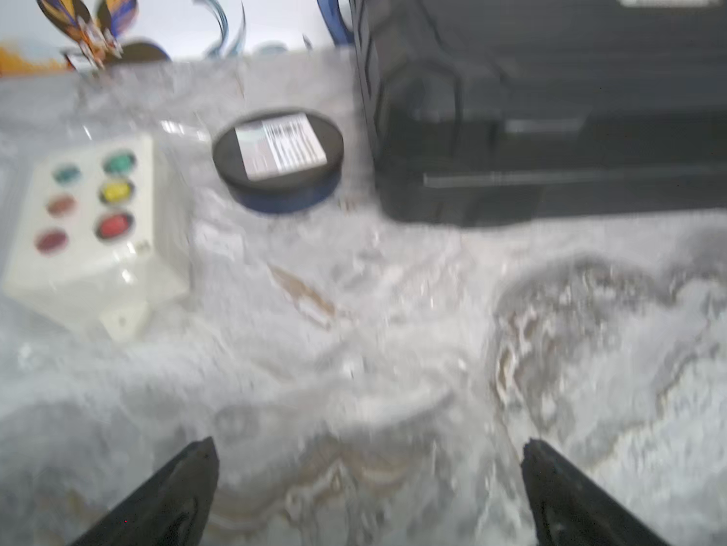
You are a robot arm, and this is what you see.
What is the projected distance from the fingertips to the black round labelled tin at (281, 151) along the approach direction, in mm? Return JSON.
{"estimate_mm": 152}

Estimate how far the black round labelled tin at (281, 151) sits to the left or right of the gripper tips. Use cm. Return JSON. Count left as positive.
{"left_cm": 5.4}

